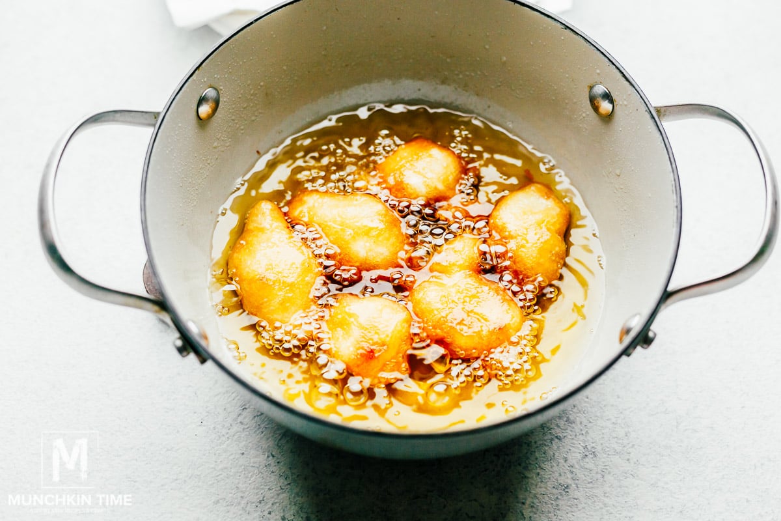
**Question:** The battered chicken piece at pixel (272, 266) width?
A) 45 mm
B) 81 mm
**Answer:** A

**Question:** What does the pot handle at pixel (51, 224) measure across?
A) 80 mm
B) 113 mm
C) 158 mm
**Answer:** A

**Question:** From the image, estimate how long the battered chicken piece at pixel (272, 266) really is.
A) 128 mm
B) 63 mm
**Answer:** B

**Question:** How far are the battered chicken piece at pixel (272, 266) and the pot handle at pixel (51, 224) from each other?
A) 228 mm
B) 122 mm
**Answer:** B

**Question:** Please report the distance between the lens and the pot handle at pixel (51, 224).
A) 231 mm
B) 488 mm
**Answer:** B

